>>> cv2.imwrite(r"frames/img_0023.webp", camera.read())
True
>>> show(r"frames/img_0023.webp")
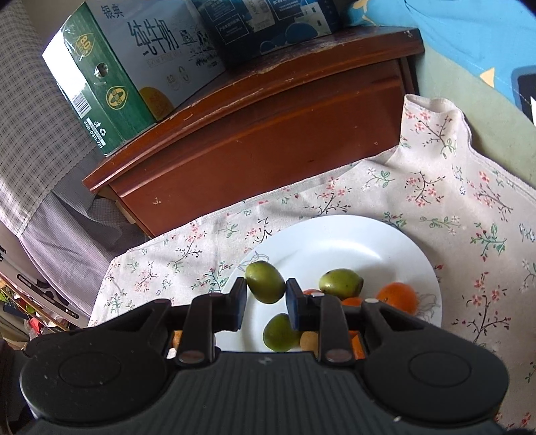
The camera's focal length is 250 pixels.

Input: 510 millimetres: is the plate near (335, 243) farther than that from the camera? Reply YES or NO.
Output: NO
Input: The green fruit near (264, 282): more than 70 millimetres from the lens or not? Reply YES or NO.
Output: YES
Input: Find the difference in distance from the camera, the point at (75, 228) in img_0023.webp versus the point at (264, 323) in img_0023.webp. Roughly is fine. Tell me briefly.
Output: The point at (75, 228) in img_0023.webp sits 245 millimetres further back.
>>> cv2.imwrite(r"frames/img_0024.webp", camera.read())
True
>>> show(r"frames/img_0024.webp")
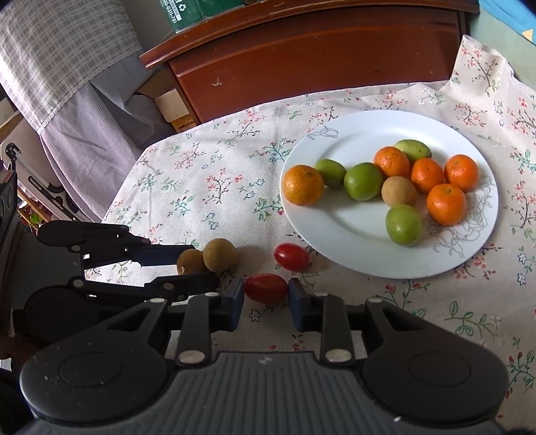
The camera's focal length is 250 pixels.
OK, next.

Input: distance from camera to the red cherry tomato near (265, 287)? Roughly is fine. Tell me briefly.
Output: Roughly 141 millimetres.
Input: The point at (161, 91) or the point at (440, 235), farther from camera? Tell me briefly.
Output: The farther one is the point at (161, 91).
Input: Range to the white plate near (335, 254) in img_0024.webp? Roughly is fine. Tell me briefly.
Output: I'd estimate 168 millimetres.
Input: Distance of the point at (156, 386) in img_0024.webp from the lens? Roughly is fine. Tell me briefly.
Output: Maybe 43 millimetres.
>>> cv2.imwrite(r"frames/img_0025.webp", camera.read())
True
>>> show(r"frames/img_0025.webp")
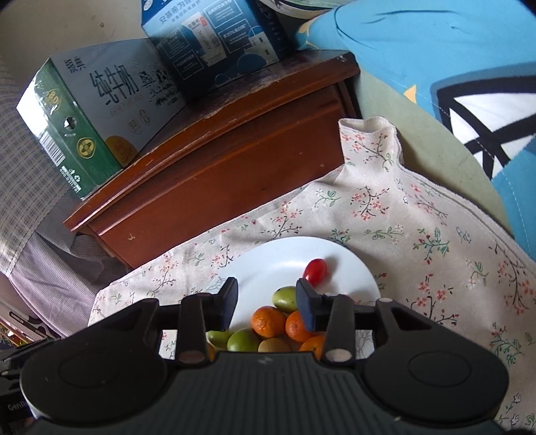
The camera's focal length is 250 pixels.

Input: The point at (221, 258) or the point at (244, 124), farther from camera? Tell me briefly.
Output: The point at (221, 258) is the more distant one.
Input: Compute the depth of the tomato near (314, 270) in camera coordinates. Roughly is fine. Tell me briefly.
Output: Roughly 237 millimetres from the viewpoint.
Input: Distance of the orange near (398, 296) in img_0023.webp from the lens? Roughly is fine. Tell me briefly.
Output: It's roughly 154 millimetres from the lens.
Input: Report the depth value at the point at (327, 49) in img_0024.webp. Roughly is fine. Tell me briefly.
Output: Close to 262 millimetres.
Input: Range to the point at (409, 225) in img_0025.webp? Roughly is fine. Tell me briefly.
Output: 237 millimetres from the camera.
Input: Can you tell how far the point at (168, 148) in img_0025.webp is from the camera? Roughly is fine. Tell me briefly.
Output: The point at (168, 148) in img_0025.webp sits about 270 millimetres away.
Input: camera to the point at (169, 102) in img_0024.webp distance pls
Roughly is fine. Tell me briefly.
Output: Roughly 483 millimetres from the viewpoint.
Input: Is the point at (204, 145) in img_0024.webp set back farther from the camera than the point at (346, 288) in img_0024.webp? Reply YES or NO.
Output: YES
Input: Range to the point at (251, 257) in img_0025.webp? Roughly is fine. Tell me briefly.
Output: It's 298 millimetres away.
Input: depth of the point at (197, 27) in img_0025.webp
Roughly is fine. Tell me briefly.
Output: 355 millimetres, roughly.
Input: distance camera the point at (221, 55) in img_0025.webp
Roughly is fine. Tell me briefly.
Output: That's 397 millimetres.
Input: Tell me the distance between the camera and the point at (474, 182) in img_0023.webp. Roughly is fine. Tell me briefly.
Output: Maybe 161 millimetres.
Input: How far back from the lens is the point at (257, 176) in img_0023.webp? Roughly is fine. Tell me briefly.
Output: The point at (257, 176) in img_0023.webp sits about 322 millimetres away.
